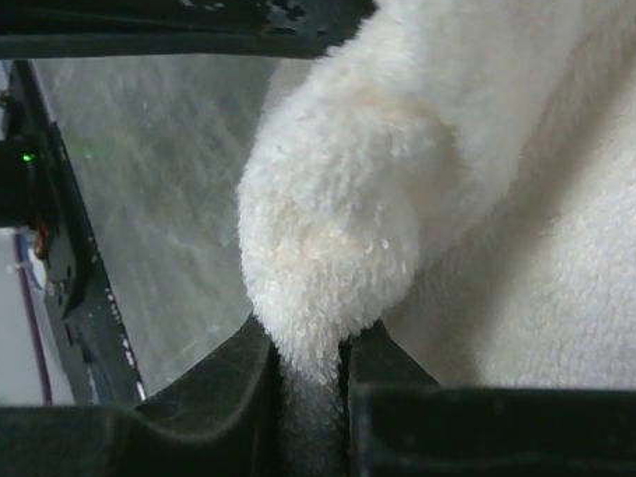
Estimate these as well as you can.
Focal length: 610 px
Prompt: Estimate the straight-line distance from the gripper tips to the white towel seen at [593, 171]. Roughly is fine.
Response: 7 centimetres

